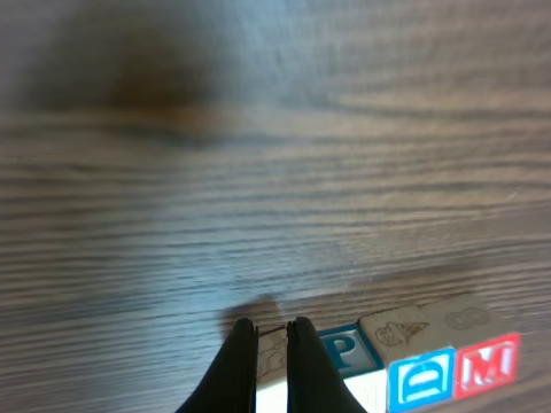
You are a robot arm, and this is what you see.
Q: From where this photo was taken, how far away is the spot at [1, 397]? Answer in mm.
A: 152 millimetres
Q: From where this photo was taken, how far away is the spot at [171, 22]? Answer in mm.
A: 117 millimetres
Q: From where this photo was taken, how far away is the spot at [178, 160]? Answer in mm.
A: 133 millimetres
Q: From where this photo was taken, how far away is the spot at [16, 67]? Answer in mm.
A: 113 millimetres
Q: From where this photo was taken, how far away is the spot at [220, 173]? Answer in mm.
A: 138 millimetres
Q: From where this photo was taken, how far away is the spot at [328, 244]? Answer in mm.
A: 159 millimetres
